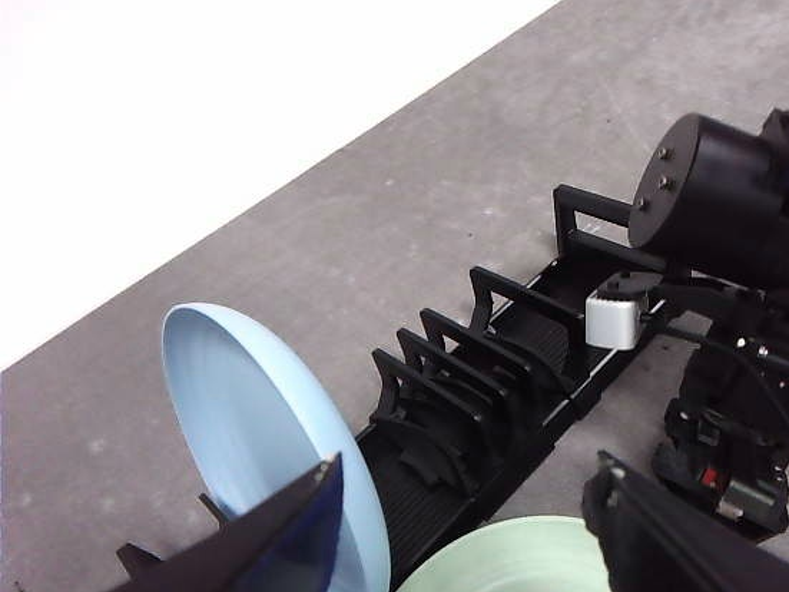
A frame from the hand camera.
If the camera were level and pointing due south, would the light blue plate at pixel column 265, row 429 be toward the west or east?
east
With sorted(objs, key=lambda o: -o.x), would the light blue plate at pixel column 265, row 429 appear before or after a detection at the image's centre column?
after
